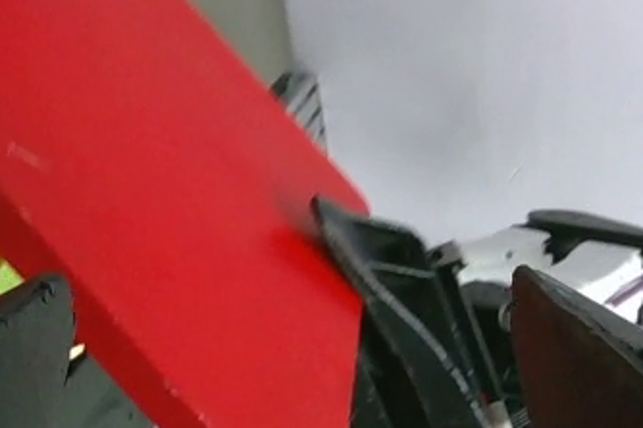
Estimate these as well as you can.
Prompt: If the hand sits mid-frame, which side of it, right or left, has more room to spare because of the lid near (x=31, y=58)? Return JSON.
Response: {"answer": "right"}

Prompt: Measuring the lid near (x=31, y=58)'s sideways offset from the gripper along the camera's left-to-right axis, is it positive or negative? Return JSON.
Response: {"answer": "negative"}

